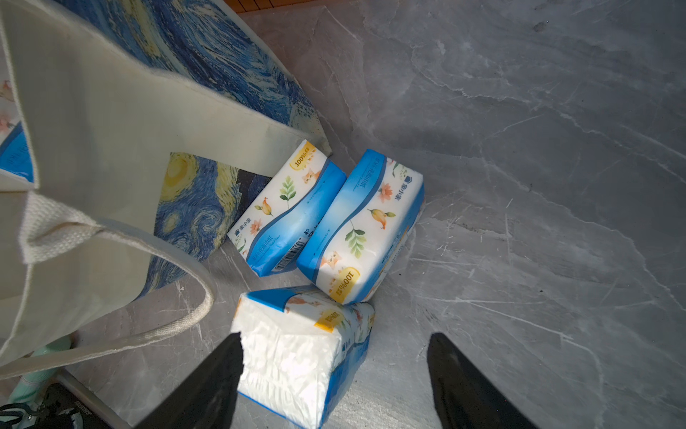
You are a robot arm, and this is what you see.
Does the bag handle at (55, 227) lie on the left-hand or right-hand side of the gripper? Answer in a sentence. In the photo, the bag handle at (55, 227) is found to the left of the gripper.
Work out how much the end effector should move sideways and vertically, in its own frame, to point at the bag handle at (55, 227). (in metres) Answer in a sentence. The gripper should go 0.136 metres to the left and 0.029 metres up.
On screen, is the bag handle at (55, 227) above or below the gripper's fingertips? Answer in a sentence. The bag handle at (55, 227) appears above the gripper's fingertips in the photo.
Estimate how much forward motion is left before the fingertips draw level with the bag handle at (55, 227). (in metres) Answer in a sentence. Along the tool axis, the bag handle at (55, 227) sits beyond the tool tip by 0.036 metres.
